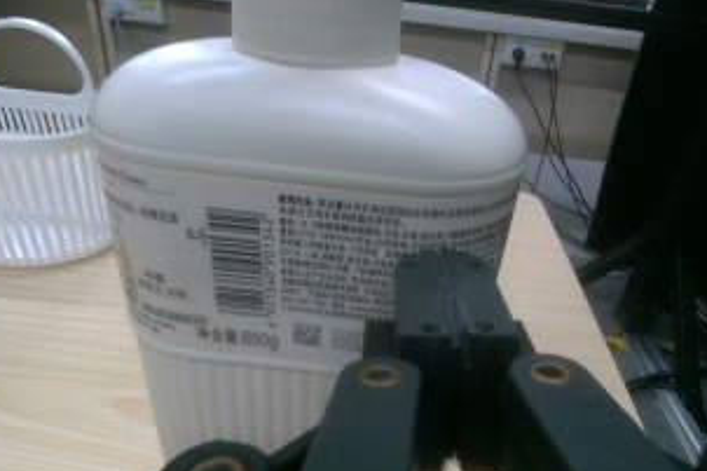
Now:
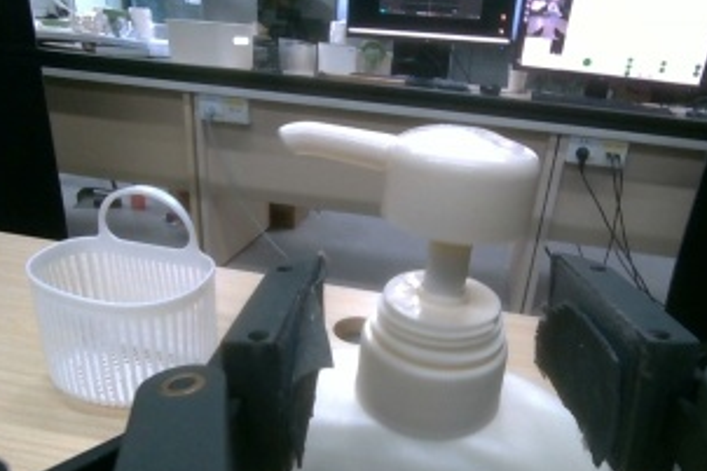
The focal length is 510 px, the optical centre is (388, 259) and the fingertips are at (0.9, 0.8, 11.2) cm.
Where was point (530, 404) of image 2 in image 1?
[431, 67]
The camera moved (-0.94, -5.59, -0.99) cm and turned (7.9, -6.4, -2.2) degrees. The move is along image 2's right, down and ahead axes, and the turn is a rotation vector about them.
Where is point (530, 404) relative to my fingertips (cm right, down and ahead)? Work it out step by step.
In image 1: (431, 67)
Lens distortion: small
Without the rotation = (431, 67) rotated by (-7.9, 6.4, 2.2) degrees = (492, 144)
Disparity in y = 144 - 404 = -260 px
Pixels from centre = 144 - 259 = -115 px
Depth = (focal length * move down - pixels from centre * move ahead) / disparity = (510 * (-5.59) - (-115) * (-0.99)) / (-260) = (-2850.9 - 113.85) / (-260) = -2964.75 / (-260) = 11.4 cm
Right of the camera = (x - centre x) * depth / focal length = (530 - 388) * 11.4 / 510 = 3.2 cm
Down from the camera = (y - centre y) * depth / focal length = (404 - 259) * 11.4 / 510 = 3.2 cm
Offset = (right, down, depth) - fingertips = (3.2, 3.2, 11.4) - (0.9, 0.8, 11.2) = (2.3, 2.4, 0.2) cm
Would the fingertips close on that exact spot? no
